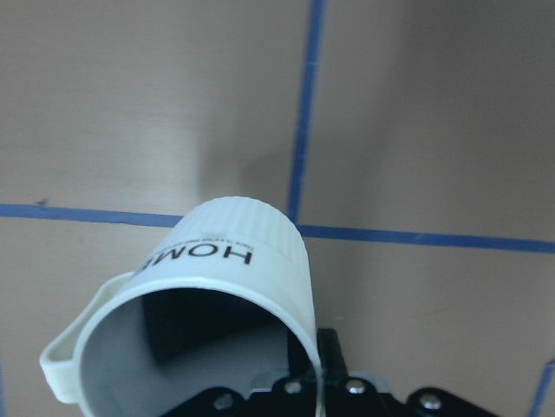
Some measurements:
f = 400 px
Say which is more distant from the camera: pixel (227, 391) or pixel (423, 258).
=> pixel (423, 258)
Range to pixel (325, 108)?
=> 27.7 cm
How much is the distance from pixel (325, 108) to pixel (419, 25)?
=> 8.1 cm
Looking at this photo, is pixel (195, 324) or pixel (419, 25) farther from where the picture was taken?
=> pixel (419, 25)
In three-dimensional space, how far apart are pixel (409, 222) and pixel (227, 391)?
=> 22.4 cm
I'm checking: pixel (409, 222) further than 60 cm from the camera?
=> no
